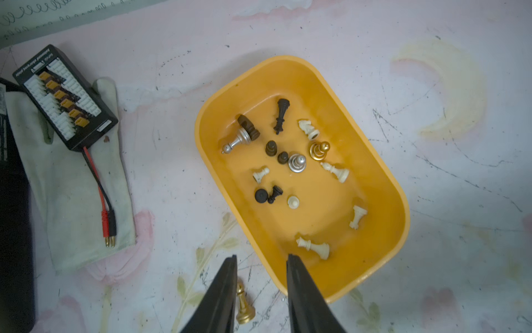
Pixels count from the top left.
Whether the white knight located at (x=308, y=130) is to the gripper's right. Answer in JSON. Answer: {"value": true}
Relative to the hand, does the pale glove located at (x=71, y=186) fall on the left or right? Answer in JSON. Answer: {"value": "left"}
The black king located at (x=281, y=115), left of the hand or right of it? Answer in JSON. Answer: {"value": "right"}
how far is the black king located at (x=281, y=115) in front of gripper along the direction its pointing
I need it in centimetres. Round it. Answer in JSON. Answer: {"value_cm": 20}
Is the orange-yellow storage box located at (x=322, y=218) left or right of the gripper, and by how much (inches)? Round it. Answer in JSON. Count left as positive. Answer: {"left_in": -3}
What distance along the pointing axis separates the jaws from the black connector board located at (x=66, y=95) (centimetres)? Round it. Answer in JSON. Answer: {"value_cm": 21}
